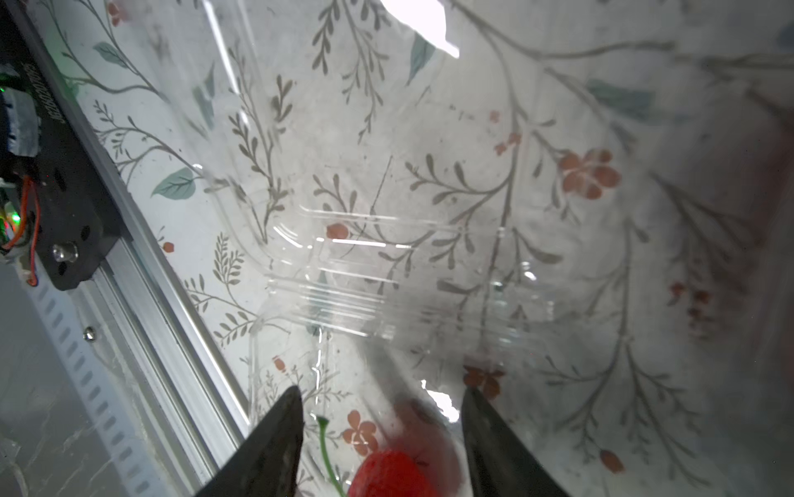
- How do I get my jaws over to the strawberry? Need all three directions. Answer in centimeters.
- The hand-frame displacement from the fingertips to the strawberry is 0.4 centimeters to the right, 3.6 centimeters down and 0.2 centimeters back.
